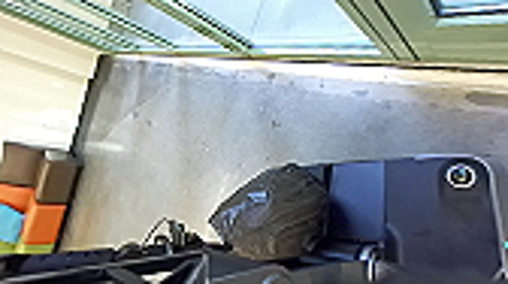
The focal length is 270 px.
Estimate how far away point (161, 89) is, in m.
2.40
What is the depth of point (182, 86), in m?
2.14
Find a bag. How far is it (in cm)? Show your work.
Pixel: (267, 219)
Endpoints: (245, 184), (309, 249)
Size in the image = √((309 - 245)² + (249 - 184)²) = 91 px
True size ≈ 24.3 cm
Distance from the camera = focal length · true size / size in the image = 270 · 24.3 / 91 = 72.1 cm
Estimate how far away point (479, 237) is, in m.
0.60
